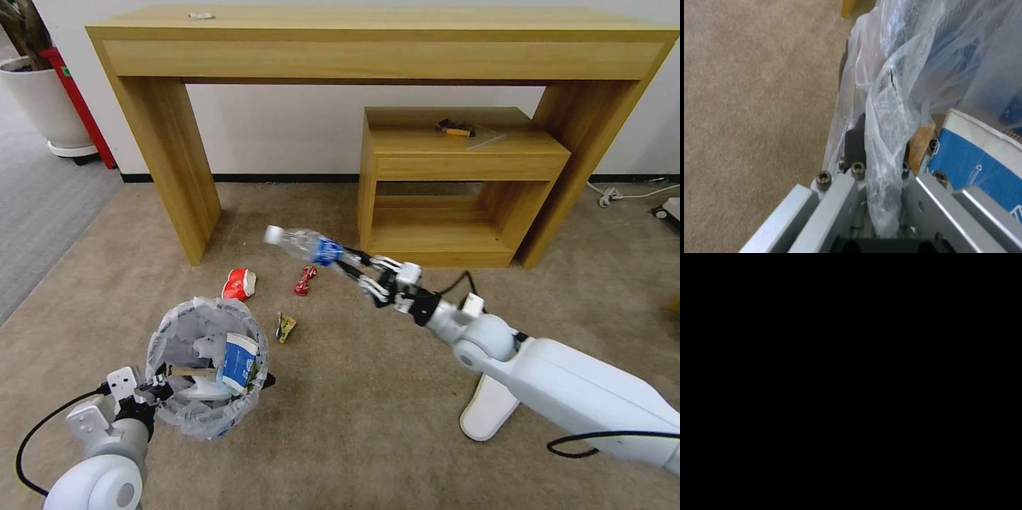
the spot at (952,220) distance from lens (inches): 2.5
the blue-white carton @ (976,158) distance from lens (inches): 7.9
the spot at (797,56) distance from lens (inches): 21.7
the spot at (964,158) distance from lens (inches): 8.2
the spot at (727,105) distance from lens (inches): 16.9
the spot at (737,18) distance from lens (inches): 22.6
